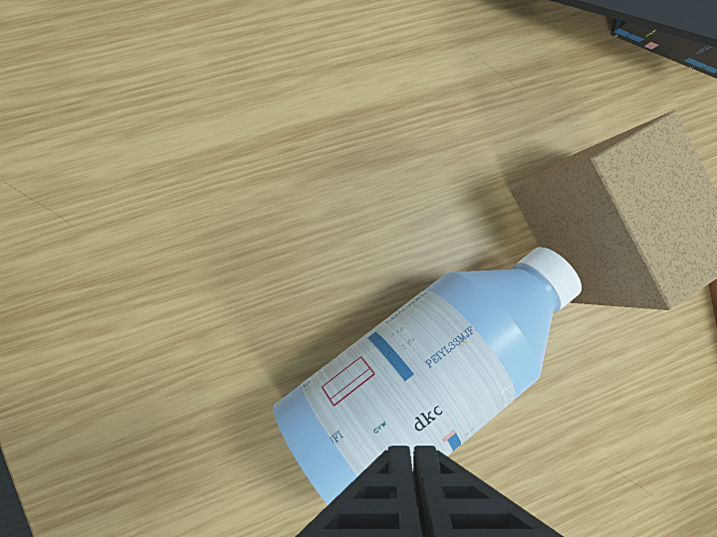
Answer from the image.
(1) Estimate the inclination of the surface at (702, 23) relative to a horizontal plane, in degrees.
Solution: 9
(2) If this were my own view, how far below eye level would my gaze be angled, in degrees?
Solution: 80
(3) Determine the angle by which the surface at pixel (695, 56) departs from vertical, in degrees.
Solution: 0
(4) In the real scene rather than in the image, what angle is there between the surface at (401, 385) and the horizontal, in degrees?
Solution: 25
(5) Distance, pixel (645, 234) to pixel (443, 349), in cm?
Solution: 9.9
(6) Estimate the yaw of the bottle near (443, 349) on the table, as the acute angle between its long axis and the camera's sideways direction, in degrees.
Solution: 36
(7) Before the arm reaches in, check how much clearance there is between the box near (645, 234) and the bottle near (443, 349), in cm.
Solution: 1.5
